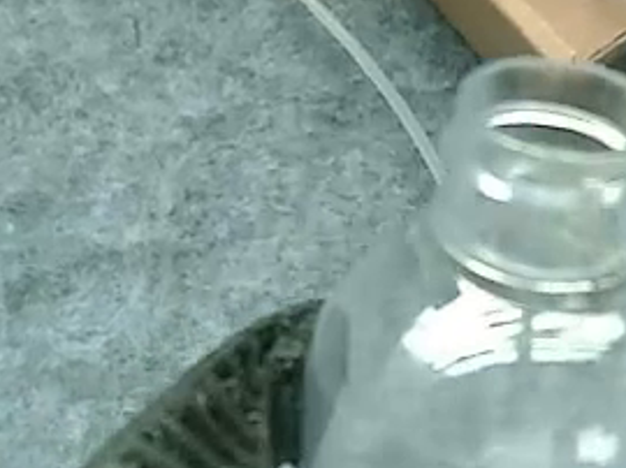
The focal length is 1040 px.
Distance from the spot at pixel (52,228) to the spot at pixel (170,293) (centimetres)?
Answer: Estimated: 2.9 cm.
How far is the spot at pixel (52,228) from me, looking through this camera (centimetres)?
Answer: 24.0 cm.
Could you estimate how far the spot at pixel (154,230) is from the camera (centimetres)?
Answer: That's 23.9 cm.
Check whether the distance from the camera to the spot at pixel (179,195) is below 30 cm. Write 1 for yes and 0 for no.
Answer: 1
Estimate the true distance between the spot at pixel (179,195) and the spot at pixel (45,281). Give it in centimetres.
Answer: Roughly 3.3 cm.
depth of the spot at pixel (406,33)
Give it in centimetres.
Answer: Depth: 24.0 cm.
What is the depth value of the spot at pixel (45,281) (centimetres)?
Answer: The depth is 23.9 cm.
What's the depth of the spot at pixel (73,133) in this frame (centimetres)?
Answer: I'd say 24.2 cm.
